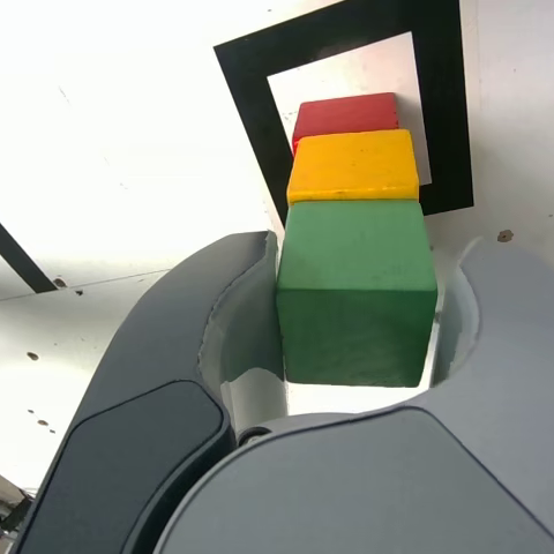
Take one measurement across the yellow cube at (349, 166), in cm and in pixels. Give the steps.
Real size ≈ 3.8 cm
Opposite edges: (293, 169), (415, 163)
Size in pixels = √((415 − 293)² + (169 − 163)²) = 122 px
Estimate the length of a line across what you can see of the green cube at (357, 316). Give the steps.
Real size ≈ 5.1 cm
Opposite edges: (357, 201), (357, 384)
Size in pixels = 384 − 201 = 183 px
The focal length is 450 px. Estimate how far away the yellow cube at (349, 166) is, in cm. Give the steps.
Depth = focal length × real size ÷ size in pixels = 450 × 3.8 ÷ 122 = 14.0 cm
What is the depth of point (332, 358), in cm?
11.6
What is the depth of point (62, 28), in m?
0.19
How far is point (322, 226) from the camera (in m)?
0.12
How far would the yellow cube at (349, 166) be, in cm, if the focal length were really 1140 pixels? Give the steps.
Depth = focal length × real size ÷ size in pixels = 1140 × 3.8 ÷ 122 = 35.5 cm
